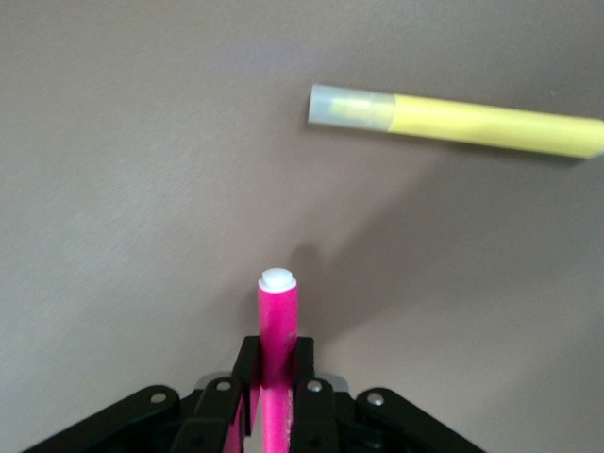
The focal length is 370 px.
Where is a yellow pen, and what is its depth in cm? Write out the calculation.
Position in the image: (471, 124)
Opposite edges: (454, 141), (459, 102)
Apparent span = √((459 − 454)² + (141 − 102)²) = 39 px
Real span ≈ 1.7 cm
Depth = focal length × real span / apparent span = 370 × 1.7 / 39 = 16.1 cm
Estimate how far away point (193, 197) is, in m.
0.172
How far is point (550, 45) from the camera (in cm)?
15.8
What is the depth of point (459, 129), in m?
0.156
